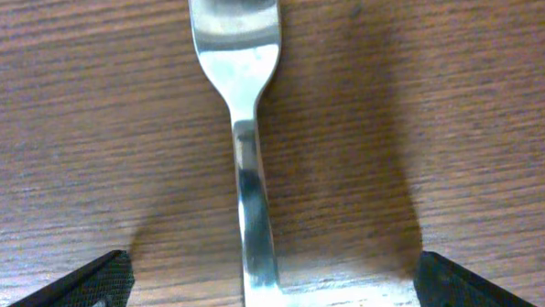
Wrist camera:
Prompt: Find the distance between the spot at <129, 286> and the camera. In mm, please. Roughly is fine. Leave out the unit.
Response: 94

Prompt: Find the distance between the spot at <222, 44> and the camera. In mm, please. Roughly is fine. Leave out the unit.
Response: 87

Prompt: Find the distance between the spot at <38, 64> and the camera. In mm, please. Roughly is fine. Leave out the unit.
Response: 91

